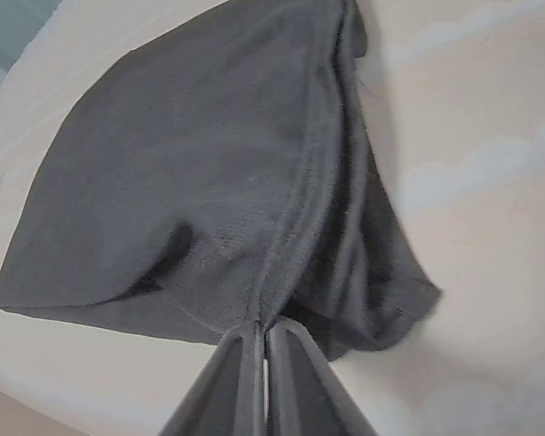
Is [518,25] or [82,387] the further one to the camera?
[82,387]

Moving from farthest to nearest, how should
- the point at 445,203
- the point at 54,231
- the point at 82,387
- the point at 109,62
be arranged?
1. the point at 109,62
2. the point at 54,231
3. the point at 82,387
4. the point at 445,203

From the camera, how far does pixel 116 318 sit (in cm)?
16.9

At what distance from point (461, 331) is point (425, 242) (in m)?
0.031

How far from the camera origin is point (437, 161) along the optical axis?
12.4cm

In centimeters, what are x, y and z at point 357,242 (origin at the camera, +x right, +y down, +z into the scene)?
(2.7, 0.8, 11.1)

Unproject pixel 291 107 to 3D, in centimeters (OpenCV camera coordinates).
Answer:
(0.8, -4.6, 14.1)

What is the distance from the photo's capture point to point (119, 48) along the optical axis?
37.2 centimetres

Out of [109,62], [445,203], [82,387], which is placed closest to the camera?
[445,203]

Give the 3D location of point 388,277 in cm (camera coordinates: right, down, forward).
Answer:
(3.7, 2.0, 11.1)

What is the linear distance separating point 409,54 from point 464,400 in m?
0.143

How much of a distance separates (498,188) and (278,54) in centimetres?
11.5

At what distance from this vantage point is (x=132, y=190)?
181mm

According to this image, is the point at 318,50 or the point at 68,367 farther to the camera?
the point at 68,367

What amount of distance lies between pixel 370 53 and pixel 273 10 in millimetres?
59

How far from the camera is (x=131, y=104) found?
0.732ft

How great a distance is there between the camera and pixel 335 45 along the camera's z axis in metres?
0.141

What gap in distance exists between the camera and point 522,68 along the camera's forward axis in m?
0.115

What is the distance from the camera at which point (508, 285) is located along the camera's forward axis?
0.097 m

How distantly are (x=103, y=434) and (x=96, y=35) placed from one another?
53.8 centimetres

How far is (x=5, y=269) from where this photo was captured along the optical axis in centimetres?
24.7

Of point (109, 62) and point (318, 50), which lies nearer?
point (318, 50)

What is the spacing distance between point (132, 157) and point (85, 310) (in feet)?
0.303
